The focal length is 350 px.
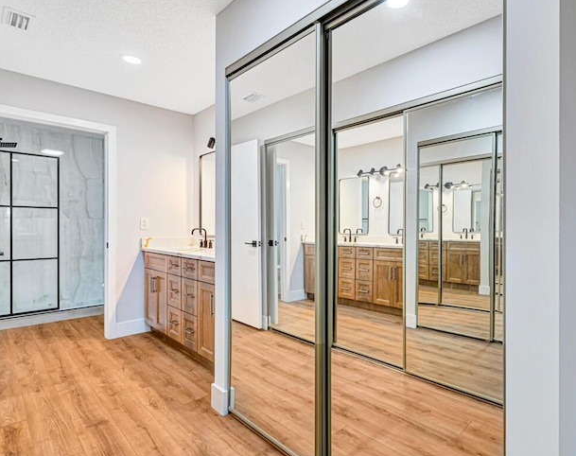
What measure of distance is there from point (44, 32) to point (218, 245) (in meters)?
1.88

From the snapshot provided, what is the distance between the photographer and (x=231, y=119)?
2.12 metres

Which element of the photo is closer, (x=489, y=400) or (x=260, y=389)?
(x=489, y=400)

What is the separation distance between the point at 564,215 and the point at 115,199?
3.61m

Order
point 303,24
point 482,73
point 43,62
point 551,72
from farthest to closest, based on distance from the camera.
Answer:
point 43,62 > point 303,24 > point 482,73 > point 551,72

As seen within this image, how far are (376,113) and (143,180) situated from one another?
8.92 feet

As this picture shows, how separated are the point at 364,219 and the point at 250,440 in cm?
131

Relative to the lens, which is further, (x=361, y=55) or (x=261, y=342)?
(x=261, y=342)

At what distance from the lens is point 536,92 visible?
88 centimetres

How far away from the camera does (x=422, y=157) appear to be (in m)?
1.85

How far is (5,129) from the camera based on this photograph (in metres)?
4.04

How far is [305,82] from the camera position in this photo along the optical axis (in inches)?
66.4

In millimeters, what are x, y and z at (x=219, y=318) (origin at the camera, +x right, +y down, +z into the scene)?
(-417, 553, 2154)

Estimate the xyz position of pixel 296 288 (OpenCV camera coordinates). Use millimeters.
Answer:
(44, 317, 1862)

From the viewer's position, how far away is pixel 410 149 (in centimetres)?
195

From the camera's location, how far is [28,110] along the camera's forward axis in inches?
120

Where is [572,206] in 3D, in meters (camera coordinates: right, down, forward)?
(0.71, -0.05, 0.88)

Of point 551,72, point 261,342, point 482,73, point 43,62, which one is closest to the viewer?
point 551,72

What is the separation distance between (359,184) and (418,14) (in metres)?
0.79

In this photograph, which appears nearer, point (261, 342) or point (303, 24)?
point (303, 24)

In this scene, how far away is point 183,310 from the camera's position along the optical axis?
2.99 m

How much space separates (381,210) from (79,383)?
2.40 metres

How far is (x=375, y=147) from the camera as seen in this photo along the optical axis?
1957 mm
